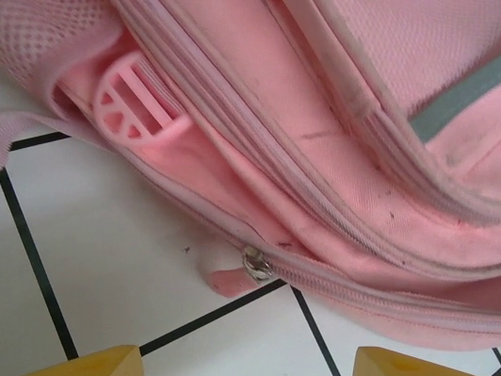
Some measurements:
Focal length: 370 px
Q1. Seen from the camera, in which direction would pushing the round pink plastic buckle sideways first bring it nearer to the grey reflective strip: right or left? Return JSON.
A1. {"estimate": "right"}

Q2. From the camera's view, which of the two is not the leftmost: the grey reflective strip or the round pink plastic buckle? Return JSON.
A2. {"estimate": "the grey reflective strip"}

